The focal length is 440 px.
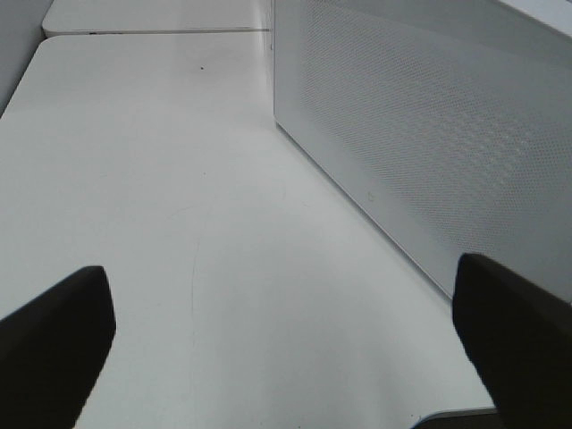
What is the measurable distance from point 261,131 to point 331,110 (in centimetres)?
14.0

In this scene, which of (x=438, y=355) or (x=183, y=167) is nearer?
(x=438, y=355)

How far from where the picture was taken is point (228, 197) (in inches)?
18.98

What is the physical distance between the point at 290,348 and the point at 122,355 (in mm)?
138

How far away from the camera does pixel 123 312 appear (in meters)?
0.392

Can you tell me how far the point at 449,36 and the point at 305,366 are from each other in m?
0.269

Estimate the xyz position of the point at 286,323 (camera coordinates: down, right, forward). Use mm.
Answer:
(112, 2, 387)

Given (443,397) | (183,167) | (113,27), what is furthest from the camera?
(113,27)

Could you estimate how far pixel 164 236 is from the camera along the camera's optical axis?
447 millimetres

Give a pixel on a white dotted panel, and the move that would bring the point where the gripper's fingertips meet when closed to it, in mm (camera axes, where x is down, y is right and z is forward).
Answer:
[429, 134], offset (-77, 110, 213)

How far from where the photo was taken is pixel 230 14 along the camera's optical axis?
74.7cm

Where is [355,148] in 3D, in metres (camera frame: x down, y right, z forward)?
(-0.045, 0.069, 0.429)

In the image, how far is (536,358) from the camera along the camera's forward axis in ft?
0.288

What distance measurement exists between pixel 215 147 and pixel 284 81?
0.378 feet

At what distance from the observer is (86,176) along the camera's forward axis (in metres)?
0.499

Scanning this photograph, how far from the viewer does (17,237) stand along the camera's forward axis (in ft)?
1.454

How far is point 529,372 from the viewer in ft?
0.297

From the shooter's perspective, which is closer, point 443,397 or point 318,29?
point 443,397
